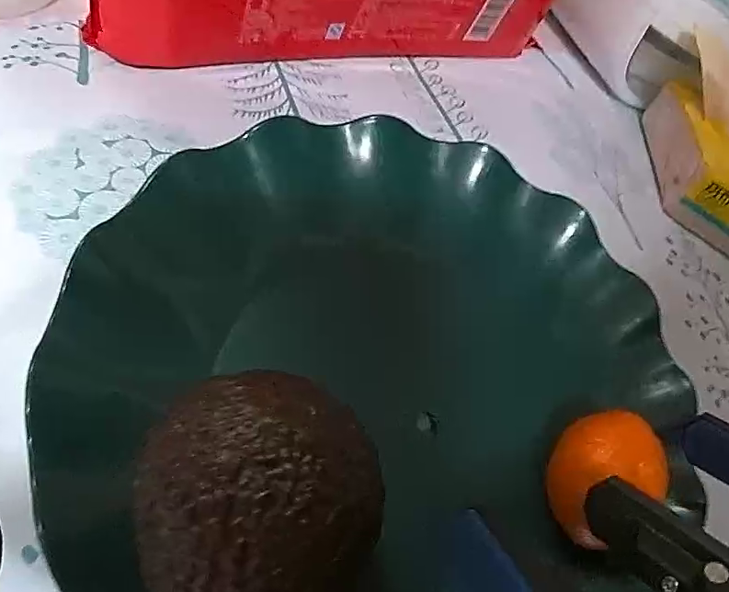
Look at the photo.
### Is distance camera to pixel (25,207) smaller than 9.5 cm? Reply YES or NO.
NO

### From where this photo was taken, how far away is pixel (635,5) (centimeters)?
It's 31.5 cm away.

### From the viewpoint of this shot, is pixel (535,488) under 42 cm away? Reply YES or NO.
YES

